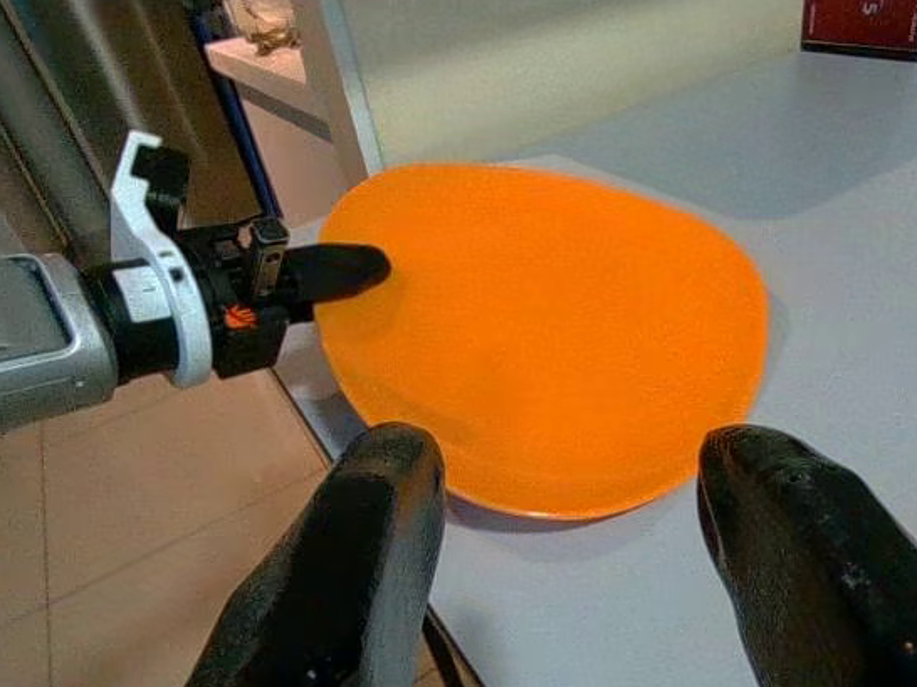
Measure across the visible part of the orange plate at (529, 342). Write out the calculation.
Real size ≈ 19.8 cm
Endpoints: (318, 316), (760, 371)
Size in pixels = √((760 − 318)² + (371 − 316)²) = 445 px
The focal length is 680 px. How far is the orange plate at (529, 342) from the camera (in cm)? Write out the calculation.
Depth = focal length × real size / size in pixels = 680 × 19.8 / 445 = 30.3 cm
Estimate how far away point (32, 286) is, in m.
0.241
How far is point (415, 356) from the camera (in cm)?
31.3
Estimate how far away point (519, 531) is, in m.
0.261
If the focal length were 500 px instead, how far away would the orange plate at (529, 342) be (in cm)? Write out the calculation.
Depth = focal length × real size / size in pixels = 500 × 19.8 / 445 = 22.2 cm
